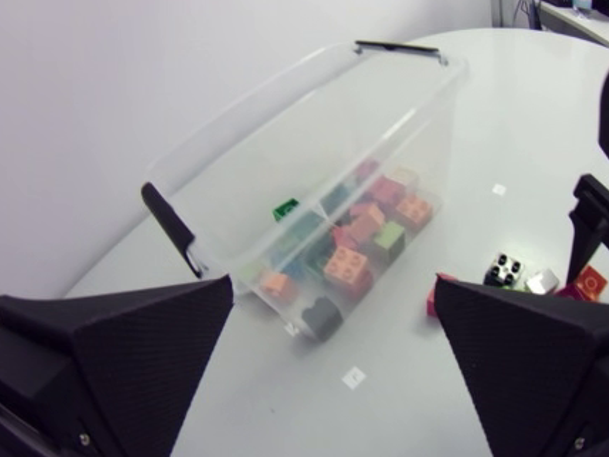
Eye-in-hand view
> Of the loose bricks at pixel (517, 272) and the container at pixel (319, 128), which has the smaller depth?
loose bricks
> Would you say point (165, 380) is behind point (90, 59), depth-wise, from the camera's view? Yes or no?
No
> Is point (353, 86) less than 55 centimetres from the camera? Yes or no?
Yes
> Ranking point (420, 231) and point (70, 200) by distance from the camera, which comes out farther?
point (70, 200)
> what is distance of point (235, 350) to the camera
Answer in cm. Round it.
33
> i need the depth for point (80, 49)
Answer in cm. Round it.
35
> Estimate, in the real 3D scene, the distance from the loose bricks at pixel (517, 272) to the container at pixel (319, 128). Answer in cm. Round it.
28
